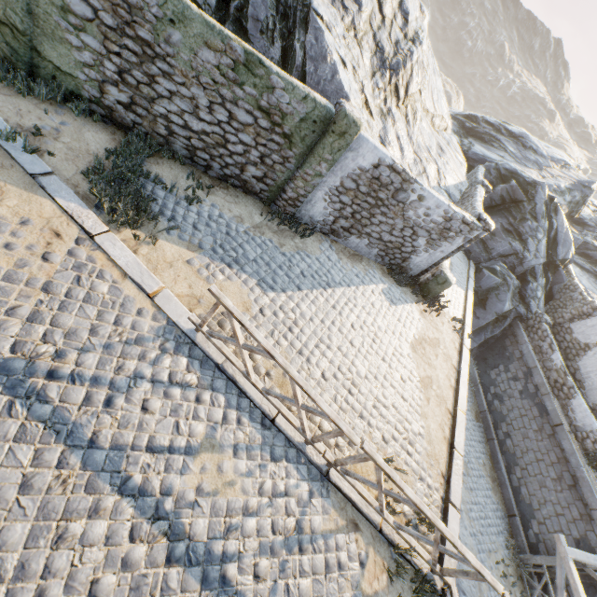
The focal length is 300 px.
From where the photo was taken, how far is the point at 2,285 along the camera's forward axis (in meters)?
4.19

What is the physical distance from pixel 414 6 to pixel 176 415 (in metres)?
19.9

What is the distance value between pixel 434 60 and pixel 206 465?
88.5 feet

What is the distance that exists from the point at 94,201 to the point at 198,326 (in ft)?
10.4

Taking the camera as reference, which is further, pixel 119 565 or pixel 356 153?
pixel 356 153

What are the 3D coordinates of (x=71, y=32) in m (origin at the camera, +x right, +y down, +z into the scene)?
(-4.25, -4.99, 5.59)

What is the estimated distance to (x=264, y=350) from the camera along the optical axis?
473cm

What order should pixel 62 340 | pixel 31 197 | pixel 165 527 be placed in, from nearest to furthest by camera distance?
pixel 165 527 < pixel 62 340 < pixel 31 197

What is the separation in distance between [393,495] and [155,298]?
5342 millimetres

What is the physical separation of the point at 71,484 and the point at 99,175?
5.33 meters

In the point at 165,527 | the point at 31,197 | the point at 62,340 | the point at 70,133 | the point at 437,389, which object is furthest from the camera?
the point at 437,389

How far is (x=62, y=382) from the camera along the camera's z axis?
4035 millimetres

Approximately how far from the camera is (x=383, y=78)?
12.1 meters

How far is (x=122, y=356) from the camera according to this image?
4.61m

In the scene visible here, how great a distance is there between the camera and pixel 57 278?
4637 millimetres

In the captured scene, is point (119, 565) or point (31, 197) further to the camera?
point (31, 197)

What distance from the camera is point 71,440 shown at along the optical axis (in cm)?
379

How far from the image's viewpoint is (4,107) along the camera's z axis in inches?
219

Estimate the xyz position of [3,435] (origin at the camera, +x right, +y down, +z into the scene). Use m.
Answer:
(-3.44, 1.59, 3.48)

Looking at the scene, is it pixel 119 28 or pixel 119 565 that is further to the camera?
pixel 119 28

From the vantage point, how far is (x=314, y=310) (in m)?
7.65

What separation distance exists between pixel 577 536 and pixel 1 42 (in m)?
22.3

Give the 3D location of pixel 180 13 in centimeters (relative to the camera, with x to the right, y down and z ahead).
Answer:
(-214, -517, 542)
